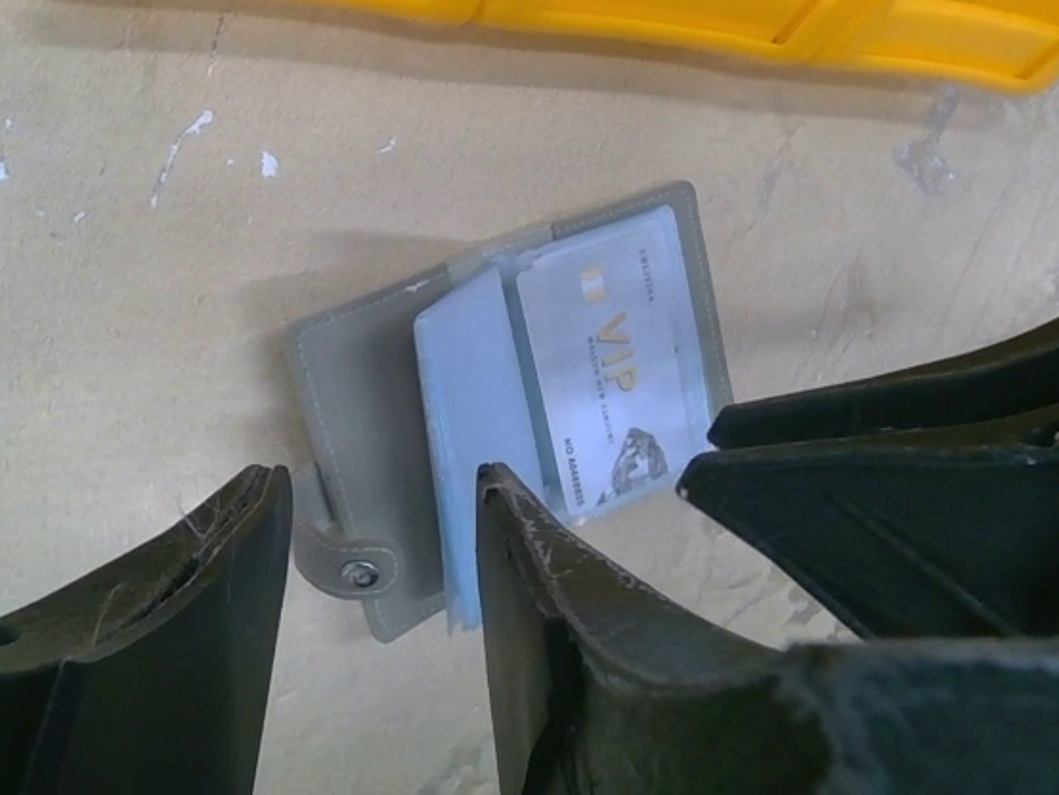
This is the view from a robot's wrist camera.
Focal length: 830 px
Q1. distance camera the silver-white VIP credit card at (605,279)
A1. Approximately 27 centimeters.

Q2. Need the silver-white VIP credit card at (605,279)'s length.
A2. Approximately 9 centimeters.

